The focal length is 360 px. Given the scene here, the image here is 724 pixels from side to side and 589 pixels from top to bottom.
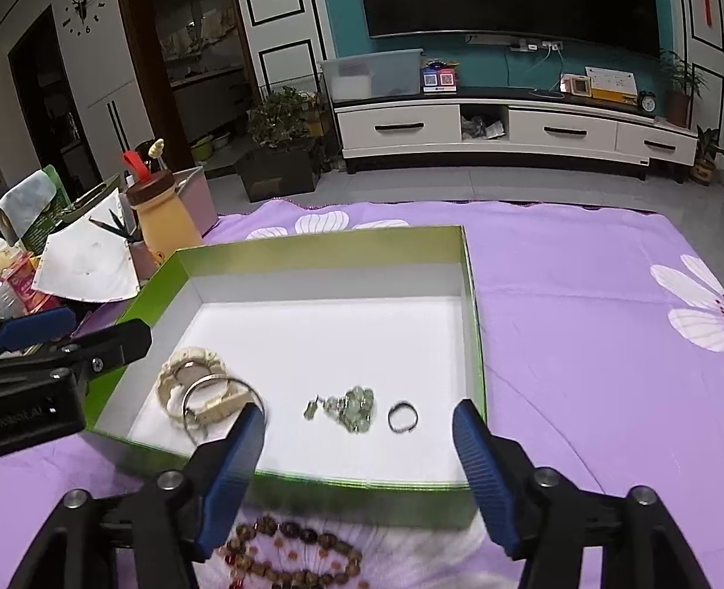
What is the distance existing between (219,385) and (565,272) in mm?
341

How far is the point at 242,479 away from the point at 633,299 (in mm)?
353

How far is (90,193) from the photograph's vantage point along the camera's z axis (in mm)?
498

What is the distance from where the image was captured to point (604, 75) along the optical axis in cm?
138.1

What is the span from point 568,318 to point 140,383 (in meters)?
0.378

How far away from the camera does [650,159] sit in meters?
1.433

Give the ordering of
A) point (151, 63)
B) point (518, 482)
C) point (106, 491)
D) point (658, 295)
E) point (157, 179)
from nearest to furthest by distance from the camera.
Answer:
1. point (518, 482)
2. point (106, 491)
3. point (658, 295)
4. point (157, 179)
5. point (151, 63)

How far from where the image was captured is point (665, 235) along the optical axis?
347mm

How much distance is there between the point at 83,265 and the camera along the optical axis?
0.385 metres

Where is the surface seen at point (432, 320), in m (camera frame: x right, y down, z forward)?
(0.059, 0.022, 0.297)

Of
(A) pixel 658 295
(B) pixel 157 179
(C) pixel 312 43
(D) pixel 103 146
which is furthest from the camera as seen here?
(D) pixel 103 146

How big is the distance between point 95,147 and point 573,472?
3.411 meters

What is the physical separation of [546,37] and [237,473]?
213.4cm

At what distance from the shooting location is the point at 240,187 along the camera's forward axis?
2.045 m

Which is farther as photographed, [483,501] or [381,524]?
[381,524]

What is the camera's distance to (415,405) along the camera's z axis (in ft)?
0.776

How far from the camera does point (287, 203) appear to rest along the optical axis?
0.517m

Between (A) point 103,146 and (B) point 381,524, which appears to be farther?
(A) point 103,146

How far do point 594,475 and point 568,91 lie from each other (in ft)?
6.747

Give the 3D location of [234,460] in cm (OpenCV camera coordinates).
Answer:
(-3.3, 4.3, 8.3)

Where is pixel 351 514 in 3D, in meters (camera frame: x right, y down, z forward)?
(-0.005, 0.113, 0.162)

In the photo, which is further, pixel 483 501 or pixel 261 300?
pixel 261 300

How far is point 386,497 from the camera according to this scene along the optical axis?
0.134 metres
